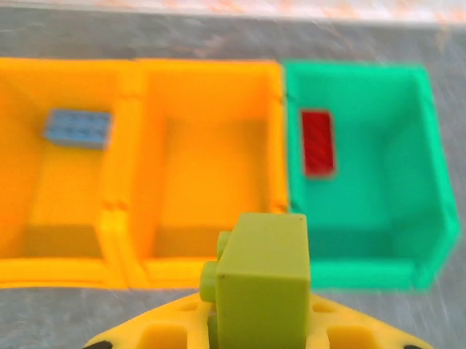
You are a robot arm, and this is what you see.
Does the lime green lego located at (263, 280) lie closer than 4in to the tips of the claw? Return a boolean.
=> True
